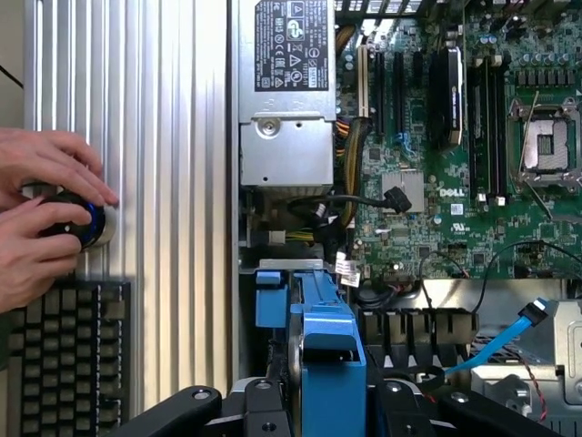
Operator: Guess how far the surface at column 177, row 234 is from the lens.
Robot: 41.5 centimeters.
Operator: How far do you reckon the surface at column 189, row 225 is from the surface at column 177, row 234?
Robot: Close to 1.7 centimeters.
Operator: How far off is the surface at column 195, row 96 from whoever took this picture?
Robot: Close to 41.8 centimeters.
